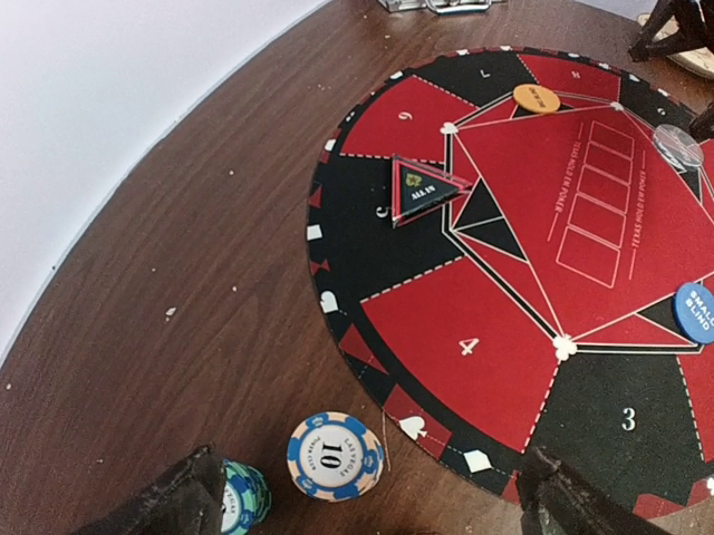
Operator: After a 6 cm push forward along its pointing axis, is the end effector still shy of the blue disc near (695, 300)?
Robot: Yes
Operator: Does the end effector need a leftward or rightward shift to align with the blue disc near (695, 300)?
Robot: Right
